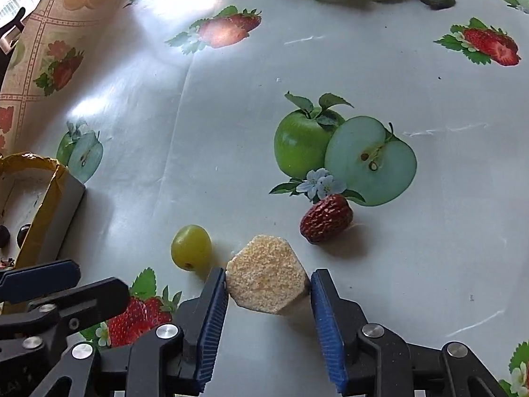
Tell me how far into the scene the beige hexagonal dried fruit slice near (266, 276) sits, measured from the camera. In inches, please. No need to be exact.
5 inches
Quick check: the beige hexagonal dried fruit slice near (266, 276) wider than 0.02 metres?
Yes
